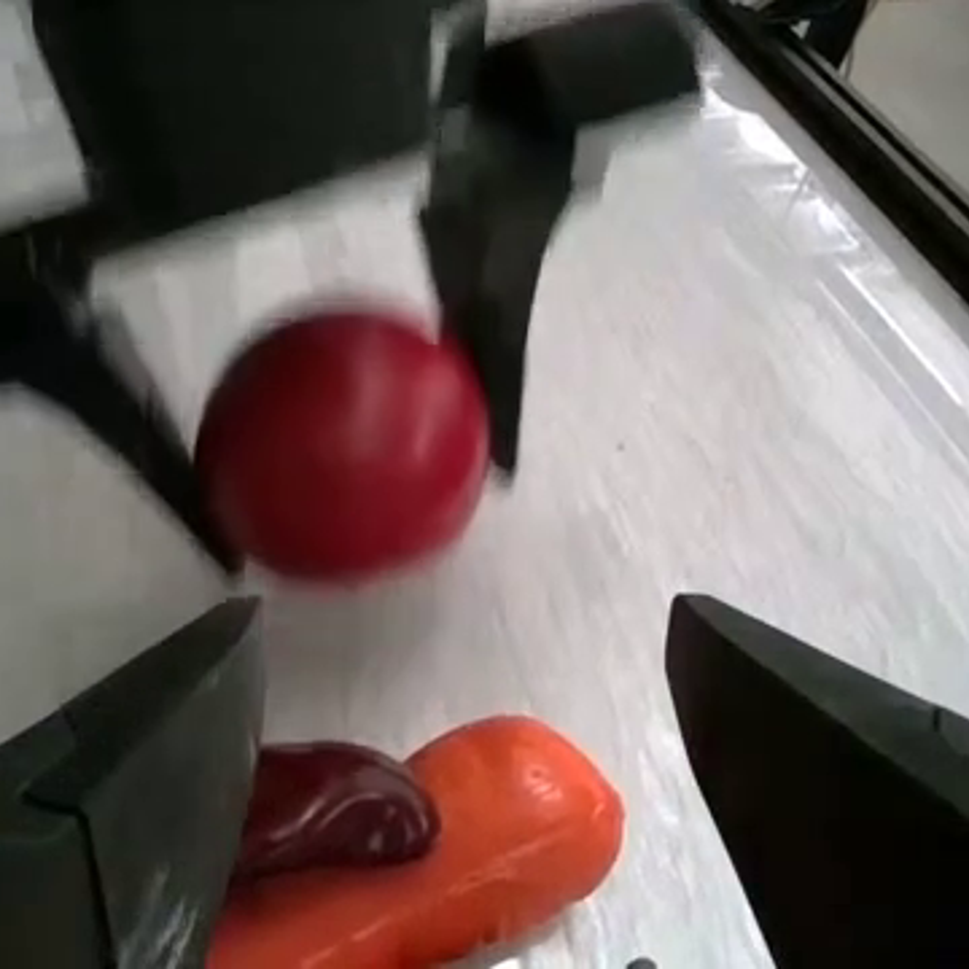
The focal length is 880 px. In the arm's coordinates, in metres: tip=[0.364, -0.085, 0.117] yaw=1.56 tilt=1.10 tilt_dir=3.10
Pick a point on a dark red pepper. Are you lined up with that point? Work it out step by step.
Dark red pepper: at (343, 811)
Where the gripper would land if it went straight down: (423, 854)
Offset right in the picture ≈ -0.015 m
Offset up in the picture ≈ 0.004 m
Picture right, in the arm's axes = (cos(yaw), sin(yaw)) = (cos(1.56), sin(1.56)) = (0.011, 1.000)
Picture up, in the arm's axes = (-sin(yaw), cos(yaw)) = (-1.000, 0.011)
Move = offset right × picture right + offset up × picture up = -0.015 × (0.011, 1.000) + 0.004 × (-1.000, 0.011) = (-0.004, -0.015) m
New position = tip + move = (0.364, -0.085) + (-0.004, -0.015) = (0.360, -0.100) m
Distance to move = √((-0.004)² + (-0.015)²) = 0.016 m
Lined up (within 0.02 m)? 0.016 < 0.02, so yes
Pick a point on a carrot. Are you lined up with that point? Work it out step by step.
Carrot: at (528, 806)
Where the gripper would land if it went straight down: (423, 854)
Offset right in the picture ≈ 0.022 m
Offset up in the picture ≈ 0.011 m
Picture right, in the arm's axes = (cos(yaw), sin(yaw)) = (cos(1.56), sin(1.56)) = (0.011, 1.000)
Picture up, in the arm's axes = (-sin(yaw), cos(yaw)) = (-1.000, 0.011)
Move = offset right × picture right + offset up × picture up = 0.022 × (0.011, 1.000) + 0.011 × (-1.000, 0.011) = (-0.011, 0.022) m
New position = tip + move = (0.364, -0.085) + (-0.011, 0.022) = (0.353, -0.063) m
Distance to move = √((-0.011)² + 0.022²) = 0.025 m
Lined up (within 0.02 m)? 0.025 ≥ 0.02, so no
